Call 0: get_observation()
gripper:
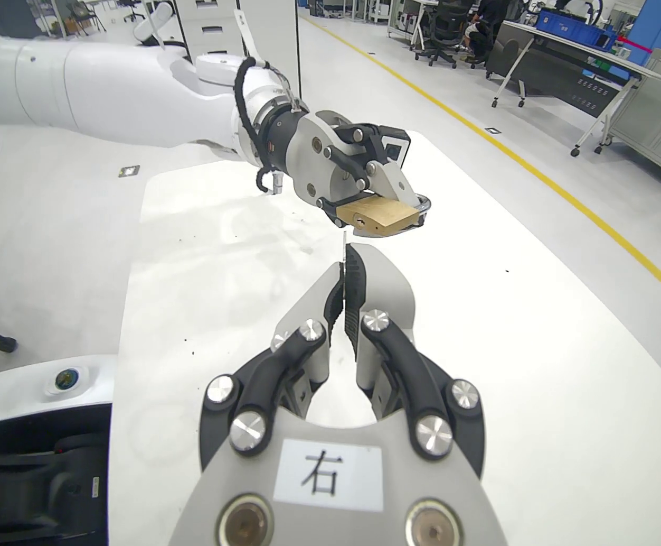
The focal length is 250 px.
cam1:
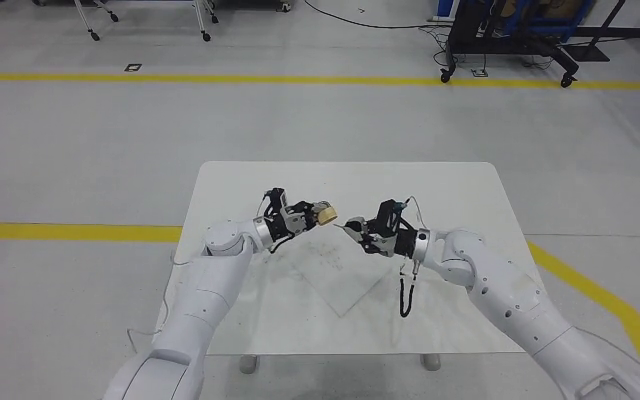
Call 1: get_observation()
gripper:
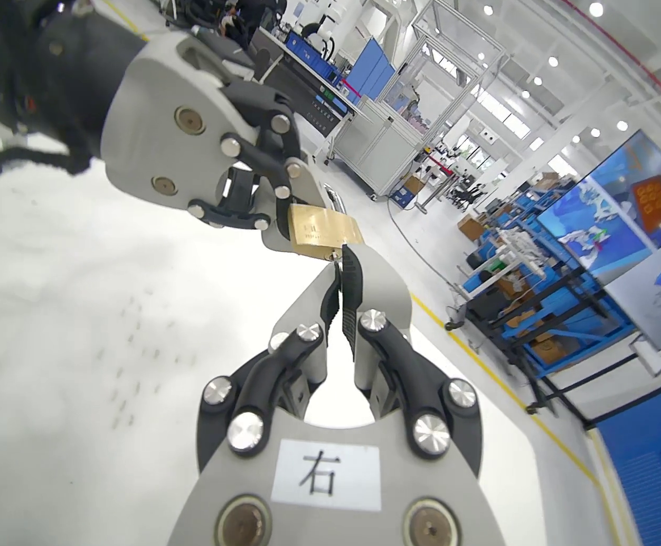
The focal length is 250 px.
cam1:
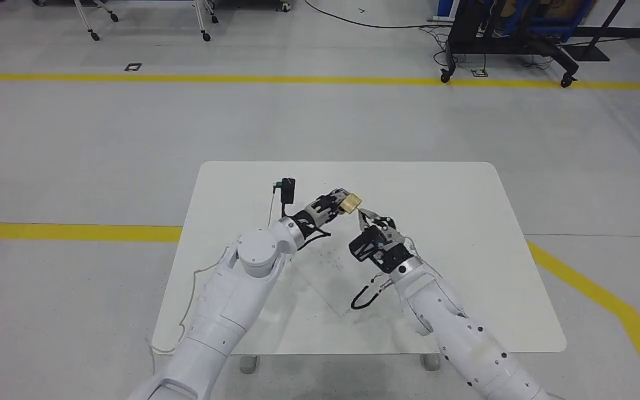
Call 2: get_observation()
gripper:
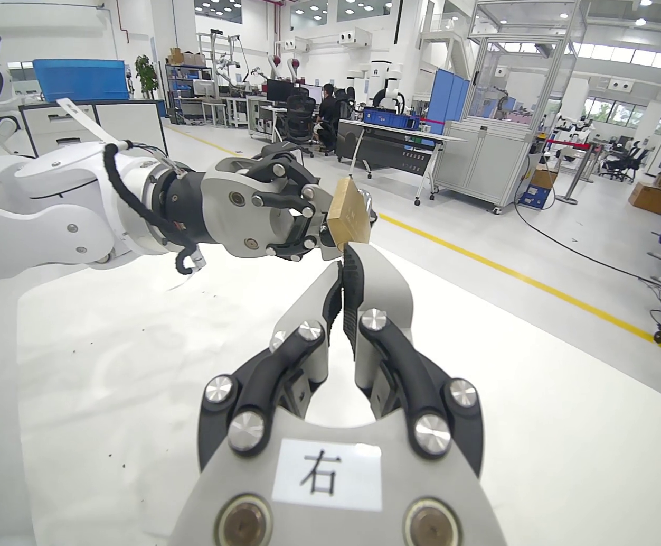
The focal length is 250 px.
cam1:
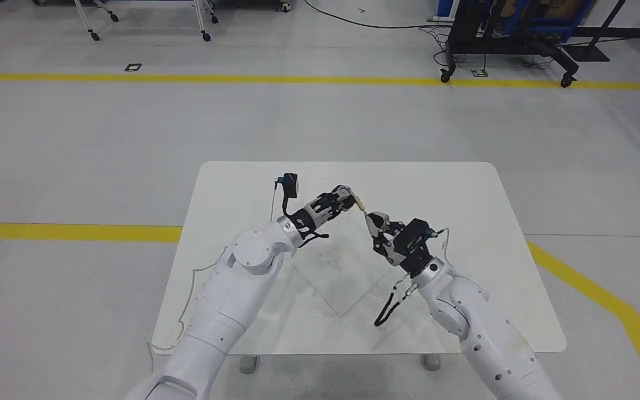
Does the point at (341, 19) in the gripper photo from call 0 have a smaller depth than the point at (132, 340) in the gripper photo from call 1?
No.

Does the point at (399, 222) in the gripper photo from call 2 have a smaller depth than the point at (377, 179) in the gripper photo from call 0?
No.

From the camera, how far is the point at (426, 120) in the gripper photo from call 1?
Roughly 2.9 meters.

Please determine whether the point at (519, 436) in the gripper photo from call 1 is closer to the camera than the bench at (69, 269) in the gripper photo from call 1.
No.

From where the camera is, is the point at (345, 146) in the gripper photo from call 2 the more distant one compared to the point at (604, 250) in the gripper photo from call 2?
Yes.

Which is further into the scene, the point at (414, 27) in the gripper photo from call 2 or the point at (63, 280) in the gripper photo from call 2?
The point at (414, 27) in the gripper photo from call 2.

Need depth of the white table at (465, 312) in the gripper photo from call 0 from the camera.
Roughly 0.3 meters.

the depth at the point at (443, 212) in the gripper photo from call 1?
Roughly 6.1 meters.

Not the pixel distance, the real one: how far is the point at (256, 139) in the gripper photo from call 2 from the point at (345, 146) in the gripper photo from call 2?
Roughly 2.2 meters.

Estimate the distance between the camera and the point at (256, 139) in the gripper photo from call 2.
Roughly 5.2 meters.

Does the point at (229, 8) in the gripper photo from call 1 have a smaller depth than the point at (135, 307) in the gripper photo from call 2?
No.

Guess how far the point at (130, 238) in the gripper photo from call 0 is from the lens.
Roughly 1.5 meters.

